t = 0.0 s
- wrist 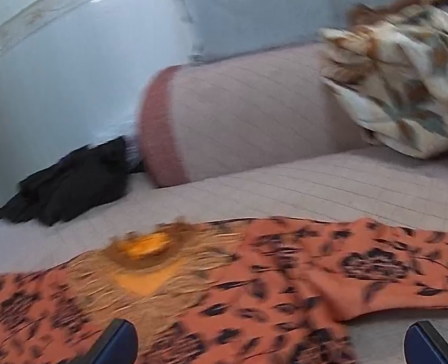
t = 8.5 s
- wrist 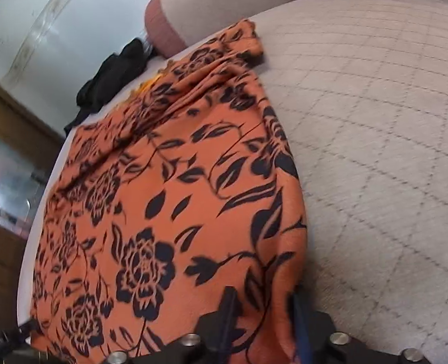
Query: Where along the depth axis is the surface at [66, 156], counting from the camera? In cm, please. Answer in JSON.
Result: {"value_cm": 64.7}
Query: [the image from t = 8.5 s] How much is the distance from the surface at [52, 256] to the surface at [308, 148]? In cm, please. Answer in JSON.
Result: {"value_cm": 44.2}
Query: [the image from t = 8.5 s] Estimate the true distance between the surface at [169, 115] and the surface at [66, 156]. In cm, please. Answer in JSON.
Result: {"value_cm": 49.6}
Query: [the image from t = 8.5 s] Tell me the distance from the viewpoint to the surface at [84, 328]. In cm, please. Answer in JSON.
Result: {"value_cm": 21.8}
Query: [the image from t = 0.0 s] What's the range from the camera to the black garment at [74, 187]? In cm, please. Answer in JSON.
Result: {"value_cm": 61.6}
